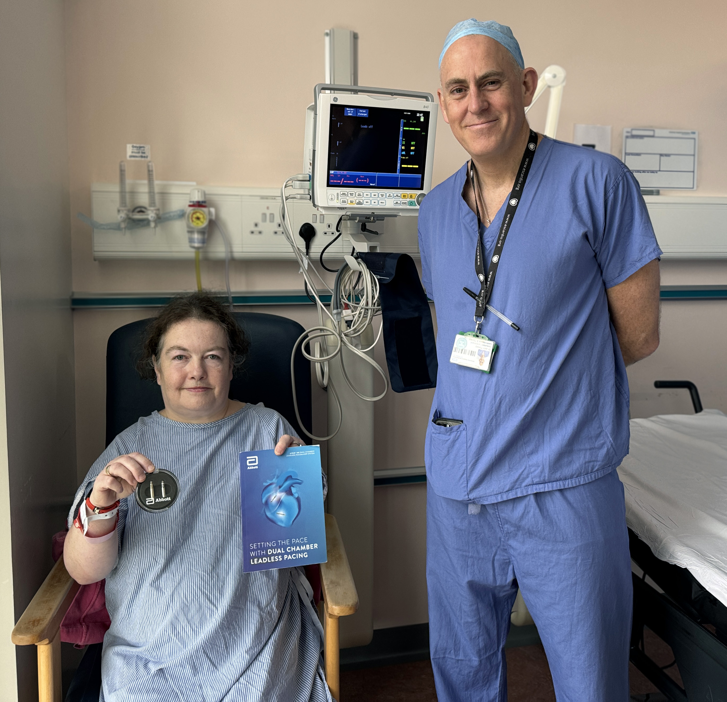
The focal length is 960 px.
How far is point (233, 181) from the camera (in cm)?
244.0
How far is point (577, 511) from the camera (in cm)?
180.6
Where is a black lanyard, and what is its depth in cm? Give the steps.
Pixel: (503, 230)
Edges: (475, 330), (530, 129)
Size in pixels = sqrt((530 - 475)^2 + (330 - 129)^2) = 208 px
Actual size: about 39.7 cm
Depth = focal length * actual size / size in pixels = 960 * 39.7 / 208 = 183.2 cm
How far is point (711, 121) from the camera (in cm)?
277.7
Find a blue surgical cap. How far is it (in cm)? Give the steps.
Pixel: (484, 31)
Edges: (449, 31), (517, 41)
Size in pixels = sqrt((517 - 449)^2 + (41 - 31)^2) = 69 px
Actual size: about 12.8 cm
Depth = focal length * actual size / size in pixels = 960 * 12.8 / 69 = 178.1 cm
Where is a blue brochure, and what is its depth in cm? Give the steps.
Pixel: (282, 509)
Edges: (280, 567), (288, 449)
Size in pixels = sqrt((288 - 280)^2 + (567 - 449)^2) = 118 px
Actual size: about 22.4 cm
Depth = focal length * actual size / size in pixels = 960 * 22.4 / 118 = 182.2 cm
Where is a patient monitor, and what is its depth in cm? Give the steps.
Pixel: (368, 155)
Edges: (358, 249), (377, 88)
Size in pixels = sqrt((377 - 358)^2 + (249 - 88)^2) = 162 px
Actual size: about 35.3 cm
Depth = focal length * actual size / size in pixels = 960 * 35.3 / 162 = 209.2 cm
